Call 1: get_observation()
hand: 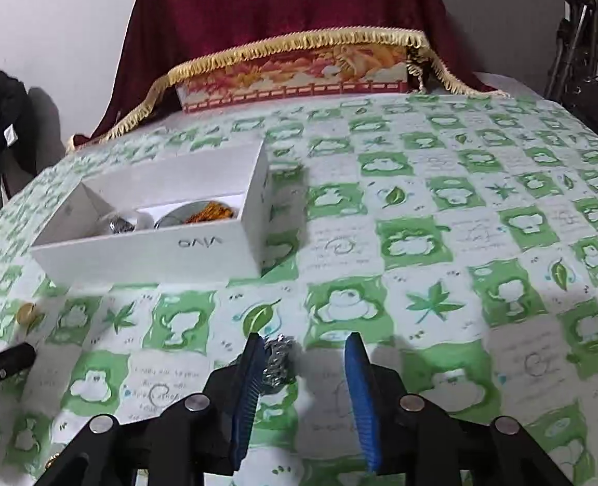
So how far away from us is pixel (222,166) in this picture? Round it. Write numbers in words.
Twenty-four centimetres
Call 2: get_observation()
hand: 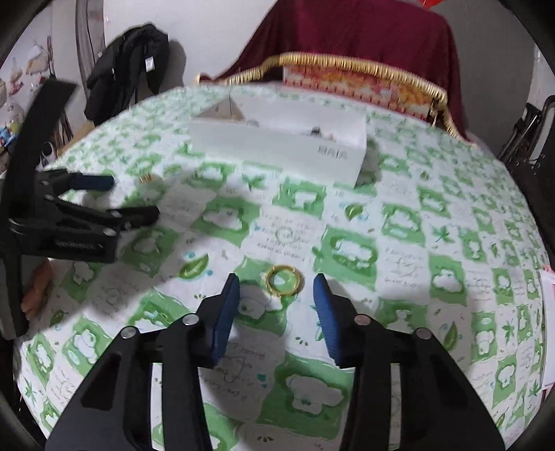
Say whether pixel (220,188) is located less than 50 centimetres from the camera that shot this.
Yes
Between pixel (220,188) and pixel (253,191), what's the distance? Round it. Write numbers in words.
Three centimetres
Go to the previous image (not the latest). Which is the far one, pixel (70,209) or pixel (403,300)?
Pixel (70,209)
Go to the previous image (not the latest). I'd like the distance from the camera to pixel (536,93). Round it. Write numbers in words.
Forty-six centimetres
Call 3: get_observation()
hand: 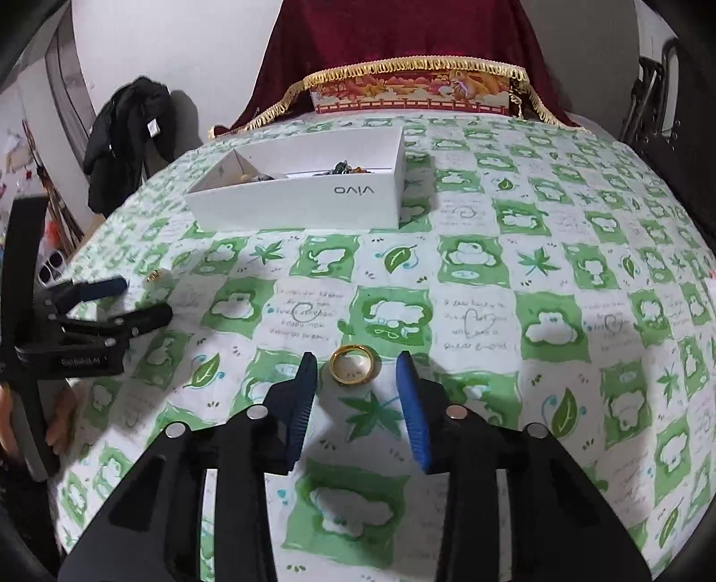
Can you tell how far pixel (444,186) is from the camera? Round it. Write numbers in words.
Twenty-one centimetres
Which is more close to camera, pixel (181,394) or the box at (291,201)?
Pixel (181,394)
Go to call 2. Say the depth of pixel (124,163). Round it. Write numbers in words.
Twenty-two centimetres
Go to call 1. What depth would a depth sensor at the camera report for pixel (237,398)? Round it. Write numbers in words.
Eight centimetres
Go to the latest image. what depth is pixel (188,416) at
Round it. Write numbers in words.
Twelve centimetres
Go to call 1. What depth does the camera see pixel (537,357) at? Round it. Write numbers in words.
Twelve centimetres
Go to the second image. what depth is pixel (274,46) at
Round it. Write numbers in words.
Forty-three centimetres
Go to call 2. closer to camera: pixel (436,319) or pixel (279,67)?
Pixel (436,319)
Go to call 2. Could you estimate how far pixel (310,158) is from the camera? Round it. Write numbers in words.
Nineteen centimetres
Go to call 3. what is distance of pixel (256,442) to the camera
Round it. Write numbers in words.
Seven centimetres
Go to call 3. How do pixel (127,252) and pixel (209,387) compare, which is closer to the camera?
Pixel (209,387)
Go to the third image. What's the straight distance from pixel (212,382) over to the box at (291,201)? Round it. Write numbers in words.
Thirteen centimetres
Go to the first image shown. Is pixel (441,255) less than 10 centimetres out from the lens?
No
